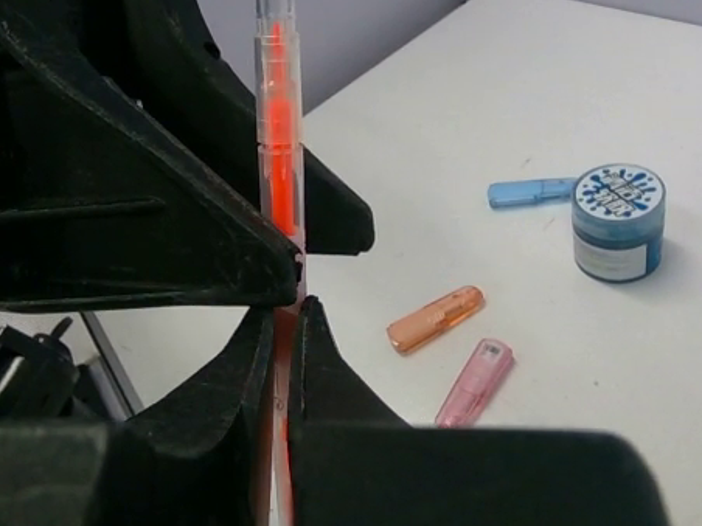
Question: What is the depth value of the jar near <620, 221>?
Answer: It's roughly 17.4 inches from the lens.

Question: What's the depth to the pen near <280, 134>?
Answer: It's about 5.0 inches away.

Question: Find which of the spot at pixel <440, 146> and the spot at pixel <350, 196> lies farther from the camera.
Answer: The more distant is the spot at pixel <440, 146>.

Question: From where this photo was taken, how far away is the spot at pixel <452, 261>?
Answer: The spot at pixel <452, 261> sits about 21.8 inches away.

Question: Please tell me whether the spot at pixel <390, 456> or the spot at pixel <93, 334> is farther from the camera.
Answer: That's the spot at pixel <93, 334>.

Question: Depth of the spot at pixel <152, 371> from the viewer?
Answer: It's roughly 22.5 inches from the lens.

Question: Guess how far the spot at pixel <387, 216> is from the lens.
Answer: I'd estimate 24.3 inches.

